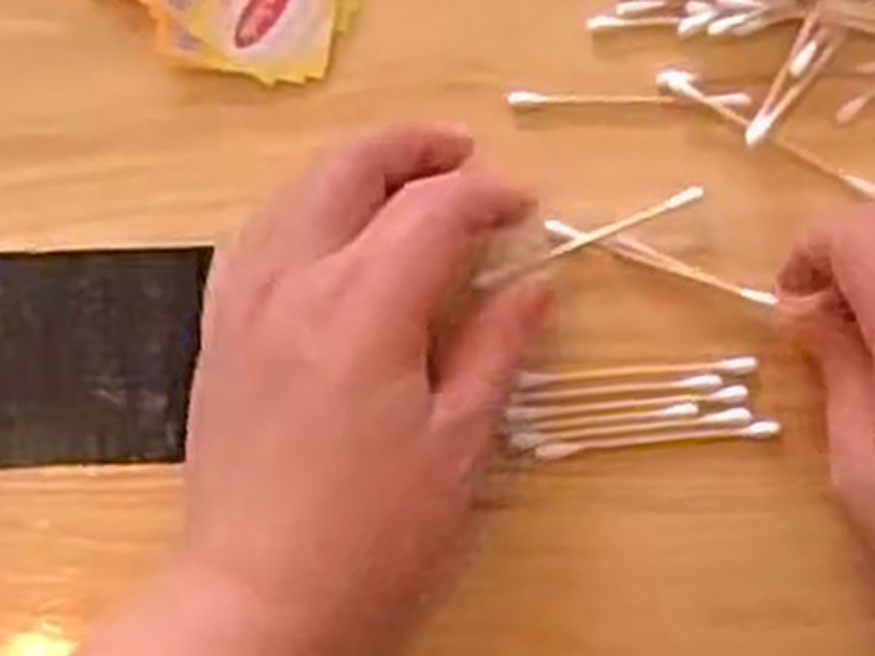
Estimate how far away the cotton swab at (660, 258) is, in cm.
42.8
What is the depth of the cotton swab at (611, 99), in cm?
43.9
